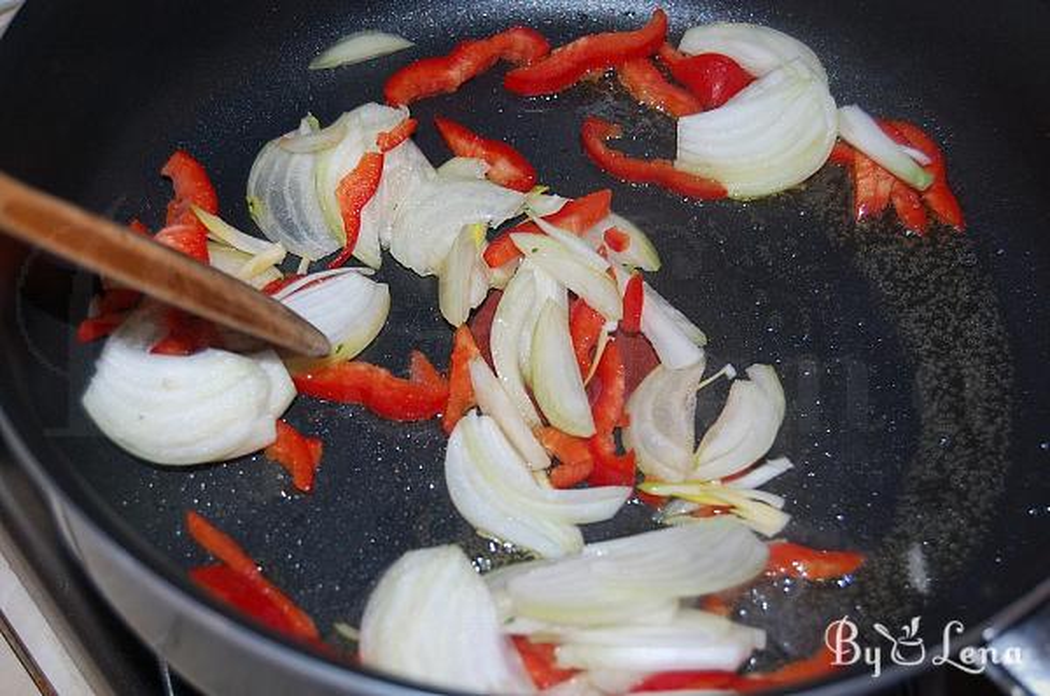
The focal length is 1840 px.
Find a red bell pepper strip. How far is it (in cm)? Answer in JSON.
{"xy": [462, 65], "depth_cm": 53.5}
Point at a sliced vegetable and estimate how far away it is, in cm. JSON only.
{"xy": [630, 574], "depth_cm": 42.6}
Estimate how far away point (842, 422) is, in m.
0.47
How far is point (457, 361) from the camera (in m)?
0.47
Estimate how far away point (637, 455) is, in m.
0.46
